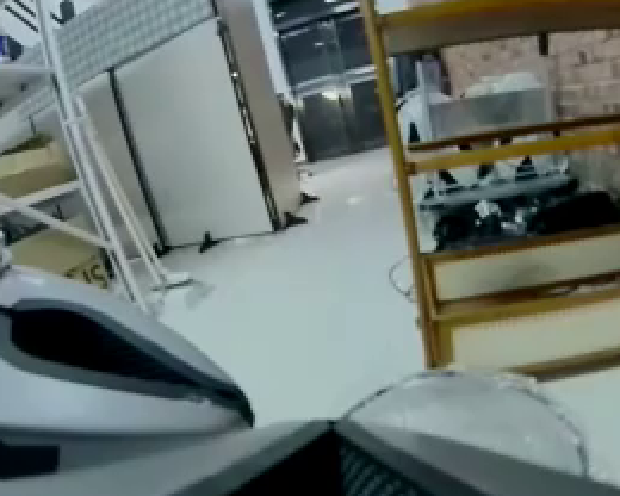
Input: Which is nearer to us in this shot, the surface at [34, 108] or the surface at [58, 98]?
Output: the surface at [58, 98]
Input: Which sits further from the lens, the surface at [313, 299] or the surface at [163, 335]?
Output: the surface at [313, 299]
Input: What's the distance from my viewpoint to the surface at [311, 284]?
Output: 1.34 m
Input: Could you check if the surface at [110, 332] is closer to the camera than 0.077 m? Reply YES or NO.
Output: NO
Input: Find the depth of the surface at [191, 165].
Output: 2.19 m
